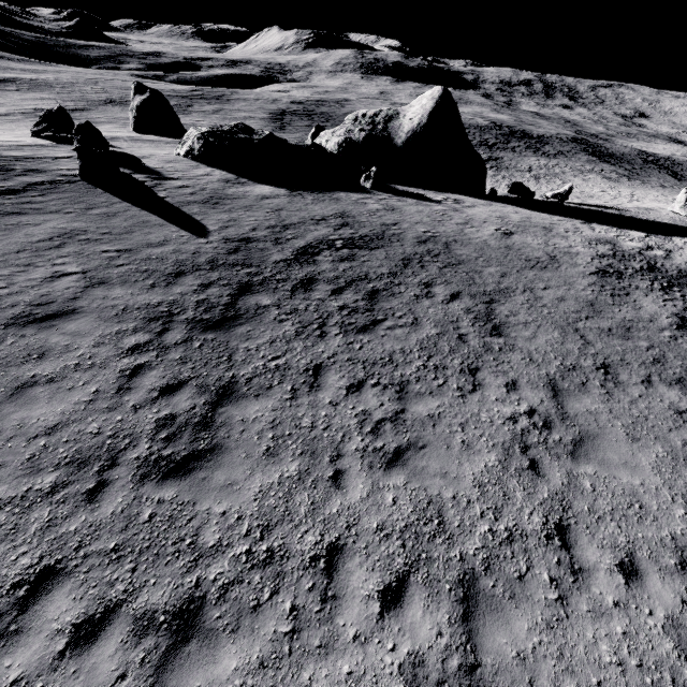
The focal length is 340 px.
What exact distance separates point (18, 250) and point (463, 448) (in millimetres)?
13931

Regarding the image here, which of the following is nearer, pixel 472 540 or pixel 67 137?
pixel 472 540

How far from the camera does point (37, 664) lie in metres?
4.21

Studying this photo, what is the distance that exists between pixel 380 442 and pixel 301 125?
6031cm

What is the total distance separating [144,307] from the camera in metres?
9.45

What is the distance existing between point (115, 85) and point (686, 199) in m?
81.5

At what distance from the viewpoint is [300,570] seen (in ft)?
17.3

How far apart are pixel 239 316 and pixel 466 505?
23.7 ft

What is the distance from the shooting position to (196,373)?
799cm

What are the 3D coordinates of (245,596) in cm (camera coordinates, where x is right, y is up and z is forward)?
(-142, -365, 495)

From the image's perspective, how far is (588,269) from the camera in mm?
14836

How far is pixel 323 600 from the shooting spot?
16.4 ft

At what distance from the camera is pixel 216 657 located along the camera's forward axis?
14.6 feet

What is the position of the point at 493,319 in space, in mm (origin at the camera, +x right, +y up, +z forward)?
(4826, 778, 11070)

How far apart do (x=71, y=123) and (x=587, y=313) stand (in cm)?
3612

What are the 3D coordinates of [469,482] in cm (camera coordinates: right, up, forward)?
(246, -271, 669)

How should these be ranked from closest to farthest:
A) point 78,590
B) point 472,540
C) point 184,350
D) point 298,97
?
point 78,590 → point 472,540 → point 184,350 → point 298,97

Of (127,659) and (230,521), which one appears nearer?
(127,659)

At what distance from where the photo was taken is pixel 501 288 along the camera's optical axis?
12703 mm

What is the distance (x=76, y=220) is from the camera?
1237cm

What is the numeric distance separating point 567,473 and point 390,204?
15.3m

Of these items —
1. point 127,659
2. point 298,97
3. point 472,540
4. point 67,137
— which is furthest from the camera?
point 298,97

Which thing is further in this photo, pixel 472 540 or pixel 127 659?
pixel 472 540
